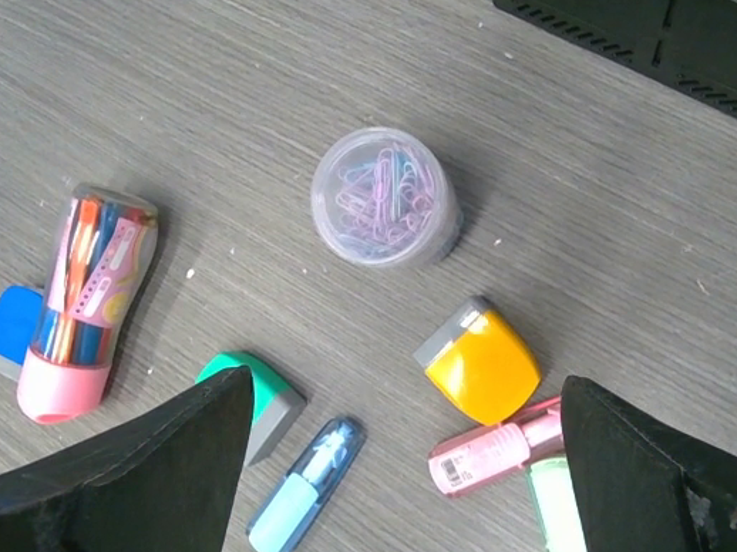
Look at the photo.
Q1. Rotate the picture 90 degrees clockwise. Does the yellow eraser at (475, 360) end up below or above the green eraser at (279, 403)?
(A) below
(B) above
A1. (A) below

Q2. If a scanner swept across the photo starting from its left edge, which would it reach first, the green eraser at (279, 403) or the yellow eraser at (475, 360)?
(A) the green eraser
(B) the yellow eraser
A2. (A) the green eraser

